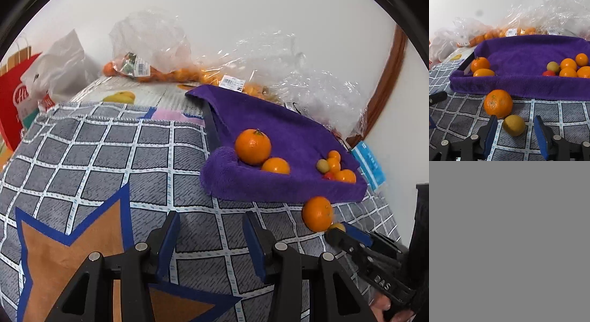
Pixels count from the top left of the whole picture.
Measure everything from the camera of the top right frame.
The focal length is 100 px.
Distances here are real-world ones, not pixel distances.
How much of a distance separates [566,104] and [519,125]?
0.081m

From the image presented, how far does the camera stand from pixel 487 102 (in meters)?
0.134

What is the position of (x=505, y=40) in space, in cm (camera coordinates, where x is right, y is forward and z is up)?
(-1.2, 31.2, 12.8)

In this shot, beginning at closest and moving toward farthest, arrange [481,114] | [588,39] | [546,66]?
1. [481,114]
2. [546,66]
3. [588,39]

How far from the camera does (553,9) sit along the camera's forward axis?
28.4cm

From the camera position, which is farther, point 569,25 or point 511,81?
point 569,25

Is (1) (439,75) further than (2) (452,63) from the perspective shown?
No

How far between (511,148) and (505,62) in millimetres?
190

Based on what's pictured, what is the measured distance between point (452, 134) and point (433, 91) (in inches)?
7.02

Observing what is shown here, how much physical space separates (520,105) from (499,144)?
67mm

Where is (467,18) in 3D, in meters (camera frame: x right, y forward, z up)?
(-0.170, 0.330, 0.254)

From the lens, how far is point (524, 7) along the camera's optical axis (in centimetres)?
32.7

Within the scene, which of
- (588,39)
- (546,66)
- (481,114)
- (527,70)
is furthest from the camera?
(588,39)

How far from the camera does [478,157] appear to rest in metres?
0.057

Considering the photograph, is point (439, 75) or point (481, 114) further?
point (439, 75)

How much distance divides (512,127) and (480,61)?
0.152 metres

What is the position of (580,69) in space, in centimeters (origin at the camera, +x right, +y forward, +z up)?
(12.1, 14.5, 2.3)

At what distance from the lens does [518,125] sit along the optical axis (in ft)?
0.358

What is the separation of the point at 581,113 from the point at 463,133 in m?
0.179

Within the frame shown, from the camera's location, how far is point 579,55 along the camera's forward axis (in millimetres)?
180

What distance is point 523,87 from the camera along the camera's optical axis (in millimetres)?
149

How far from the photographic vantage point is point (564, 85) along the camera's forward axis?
130mm

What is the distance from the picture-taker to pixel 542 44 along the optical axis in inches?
11.31
